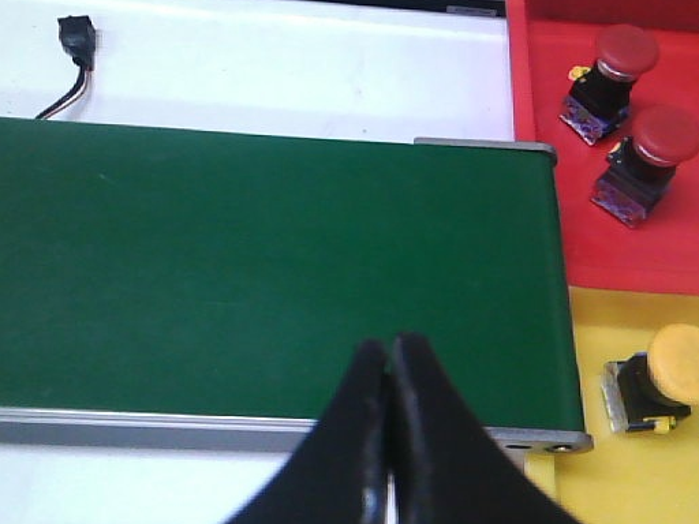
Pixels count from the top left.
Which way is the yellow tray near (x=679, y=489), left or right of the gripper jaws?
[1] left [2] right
2
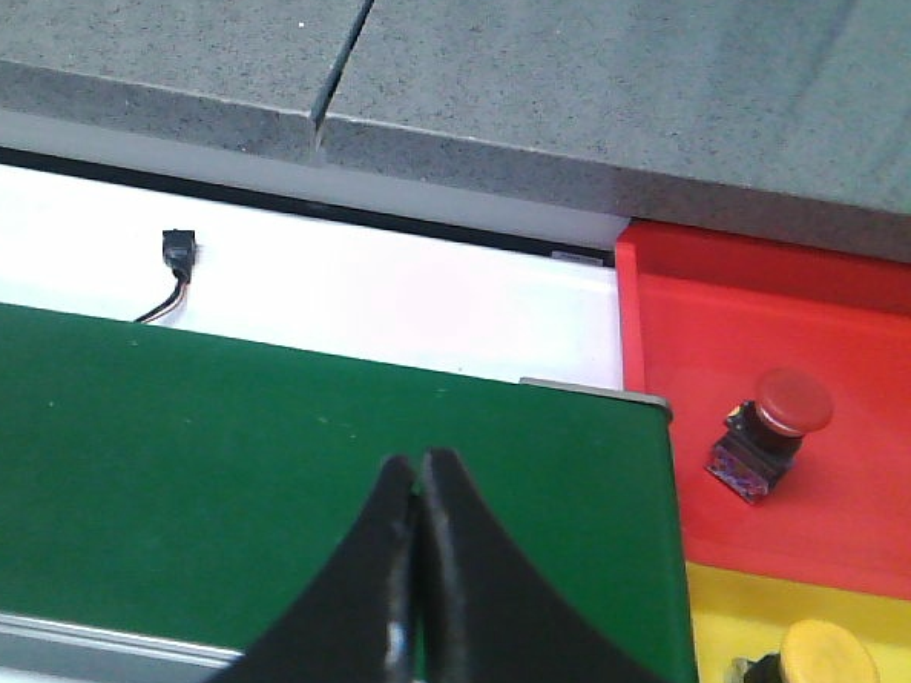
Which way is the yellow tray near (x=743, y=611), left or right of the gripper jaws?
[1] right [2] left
1
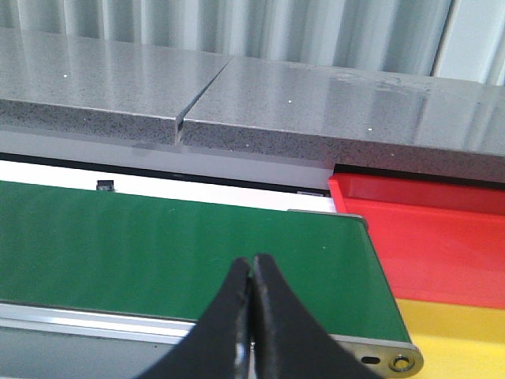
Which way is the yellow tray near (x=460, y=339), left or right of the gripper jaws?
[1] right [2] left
1
